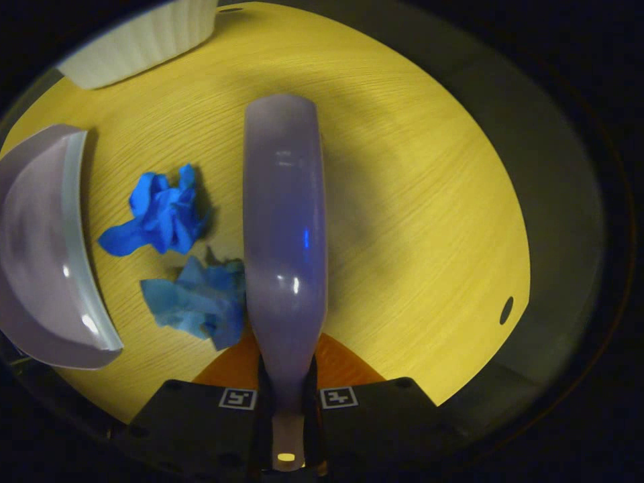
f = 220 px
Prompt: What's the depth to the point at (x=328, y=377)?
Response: The camera is 3.3 in from the point at (x=328, y=377).

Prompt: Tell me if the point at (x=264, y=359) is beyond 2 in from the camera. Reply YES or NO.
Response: YES

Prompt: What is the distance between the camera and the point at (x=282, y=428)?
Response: The depth is 3.1 in.

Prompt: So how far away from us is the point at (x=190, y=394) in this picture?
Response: About 2.0 in.

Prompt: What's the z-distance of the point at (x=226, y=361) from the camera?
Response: It's roughly 3.4 in from the lens.

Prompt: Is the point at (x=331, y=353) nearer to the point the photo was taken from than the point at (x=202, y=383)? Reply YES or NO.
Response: NO

